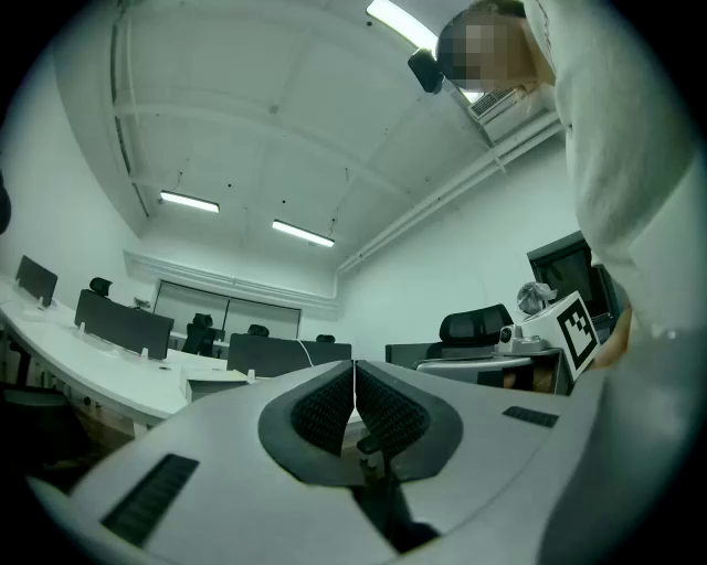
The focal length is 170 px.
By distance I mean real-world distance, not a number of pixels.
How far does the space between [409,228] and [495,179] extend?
168.3cm

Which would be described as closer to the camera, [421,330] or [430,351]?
[430,351]

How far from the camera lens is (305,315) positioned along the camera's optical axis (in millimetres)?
4145

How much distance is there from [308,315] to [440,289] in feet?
10.435

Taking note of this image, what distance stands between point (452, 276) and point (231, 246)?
14.851 ft

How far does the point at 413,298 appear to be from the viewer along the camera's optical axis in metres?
2.617

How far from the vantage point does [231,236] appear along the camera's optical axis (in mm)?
3460

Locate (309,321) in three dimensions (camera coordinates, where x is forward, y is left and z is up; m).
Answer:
(4.146, 1.113, -1.042)

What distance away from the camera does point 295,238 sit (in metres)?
3.819

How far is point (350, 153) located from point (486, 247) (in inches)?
89.57

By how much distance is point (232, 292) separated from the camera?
3311mm

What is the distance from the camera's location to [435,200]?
216.7 cm

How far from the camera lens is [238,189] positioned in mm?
2531

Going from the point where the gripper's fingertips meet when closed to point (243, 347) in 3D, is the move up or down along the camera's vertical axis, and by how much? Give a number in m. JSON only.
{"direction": "down", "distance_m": 0.328}

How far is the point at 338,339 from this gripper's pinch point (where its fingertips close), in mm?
4417

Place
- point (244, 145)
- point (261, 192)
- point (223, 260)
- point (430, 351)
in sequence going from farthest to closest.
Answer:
point (223, 260) > point (261, 192) > point (244, 145) > point (430, 351)

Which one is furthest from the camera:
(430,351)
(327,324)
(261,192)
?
(327,324)

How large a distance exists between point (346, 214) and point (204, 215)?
10.491 feet

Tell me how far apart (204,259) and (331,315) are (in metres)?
3.447

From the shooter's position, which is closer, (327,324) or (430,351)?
(430,351)

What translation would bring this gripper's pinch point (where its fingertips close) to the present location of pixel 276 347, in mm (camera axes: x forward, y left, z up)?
(814, 472, -347)

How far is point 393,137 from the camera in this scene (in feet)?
6.001

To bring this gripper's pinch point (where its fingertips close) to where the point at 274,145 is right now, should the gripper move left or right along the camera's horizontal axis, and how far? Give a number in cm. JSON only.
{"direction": "left", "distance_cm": 116.5}

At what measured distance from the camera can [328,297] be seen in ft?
13.244

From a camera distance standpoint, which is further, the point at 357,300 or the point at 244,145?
the point at 357,300

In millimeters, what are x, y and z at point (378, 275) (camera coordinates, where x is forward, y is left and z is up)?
(3538, -537, 128)

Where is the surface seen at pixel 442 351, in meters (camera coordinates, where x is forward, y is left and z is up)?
(0.745, -0.448, -0.354)
